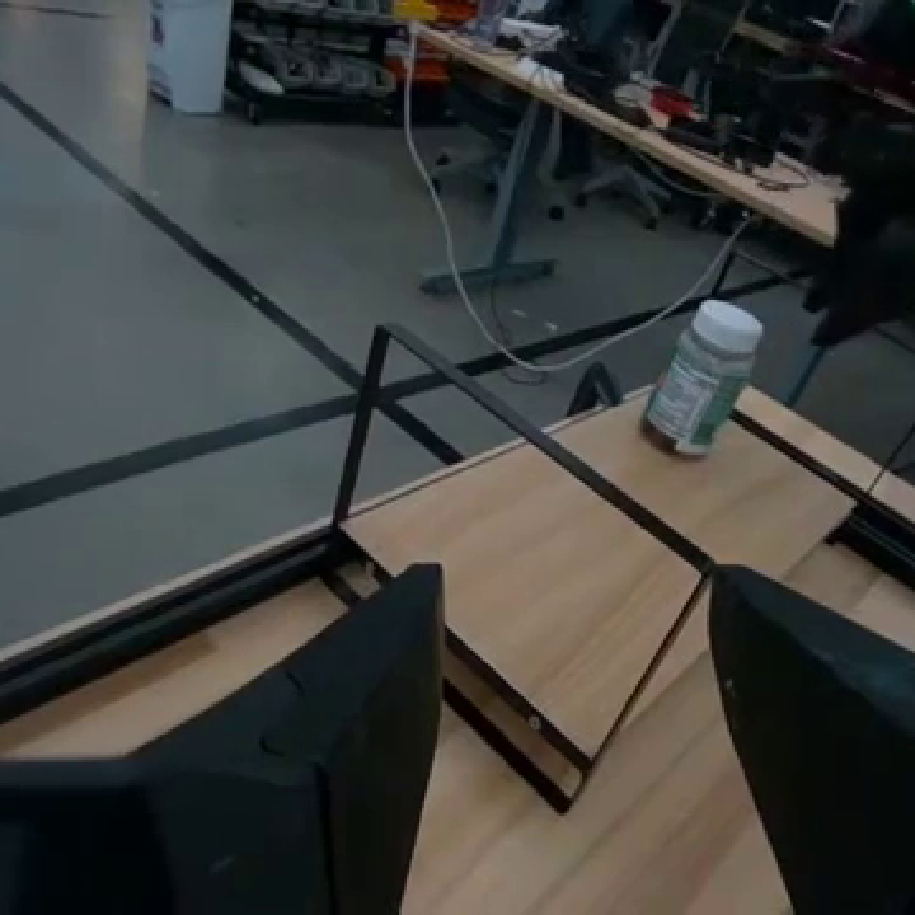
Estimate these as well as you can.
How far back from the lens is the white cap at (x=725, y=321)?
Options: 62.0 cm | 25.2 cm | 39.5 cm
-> 62.0 cm
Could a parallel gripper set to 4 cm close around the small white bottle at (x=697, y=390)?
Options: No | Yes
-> No
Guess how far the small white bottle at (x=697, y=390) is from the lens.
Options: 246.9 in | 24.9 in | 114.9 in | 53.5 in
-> 24.9 in
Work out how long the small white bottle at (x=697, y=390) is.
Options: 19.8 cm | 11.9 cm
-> 11.9 cm
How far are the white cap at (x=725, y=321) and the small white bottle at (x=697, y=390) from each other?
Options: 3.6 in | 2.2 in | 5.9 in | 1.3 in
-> 2.2 in
